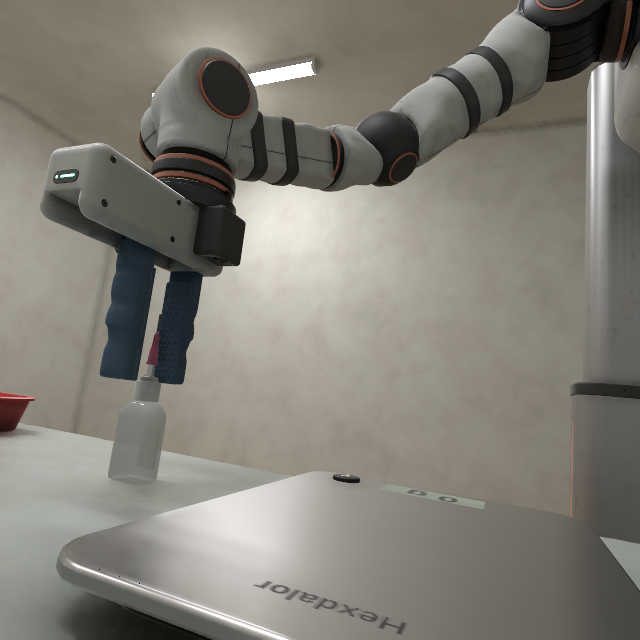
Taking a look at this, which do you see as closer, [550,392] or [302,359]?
[550,392]

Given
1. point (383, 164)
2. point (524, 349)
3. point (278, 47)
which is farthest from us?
point (524, 349)

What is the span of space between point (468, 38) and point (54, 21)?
226.6 cm

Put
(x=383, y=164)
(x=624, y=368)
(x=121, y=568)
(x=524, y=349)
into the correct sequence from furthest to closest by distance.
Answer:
(x=524, y=349), (x=624, y=368), (x=383, y=164), (x=121, y=568)

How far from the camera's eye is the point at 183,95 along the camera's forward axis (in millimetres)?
322

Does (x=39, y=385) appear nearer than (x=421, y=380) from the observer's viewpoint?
No

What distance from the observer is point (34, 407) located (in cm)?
363.0

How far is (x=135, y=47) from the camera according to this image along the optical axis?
2.67 meters

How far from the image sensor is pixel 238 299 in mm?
3578

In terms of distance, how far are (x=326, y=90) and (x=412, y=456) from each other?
2.36 metres

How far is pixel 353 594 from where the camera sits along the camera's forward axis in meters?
0.12

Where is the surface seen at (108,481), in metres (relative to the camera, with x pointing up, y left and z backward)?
(-0.105, 0.138, -0.295)

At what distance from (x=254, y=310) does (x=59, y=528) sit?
131.08 inches

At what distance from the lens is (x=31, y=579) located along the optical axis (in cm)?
15.0

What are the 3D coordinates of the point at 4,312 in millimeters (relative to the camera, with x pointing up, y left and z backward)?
(56, 2355, -3386)

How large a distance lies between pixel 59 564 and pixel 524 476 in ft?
9.48

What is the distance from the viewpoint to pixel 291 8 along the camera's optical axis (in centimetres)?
227.0

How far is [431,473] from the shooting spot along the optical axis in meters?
2.79

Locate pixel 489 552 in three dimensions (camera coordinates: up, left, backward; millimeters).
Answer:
(-90, -66, -176)

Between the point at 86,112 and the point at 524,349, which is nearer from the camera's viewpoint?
the point at 524,349

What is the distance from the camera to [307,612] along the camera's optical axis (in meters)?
0.11

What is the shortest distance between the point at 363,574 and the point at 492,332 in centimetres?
287.7

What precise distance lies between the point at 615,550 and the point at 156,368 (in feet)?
1.04
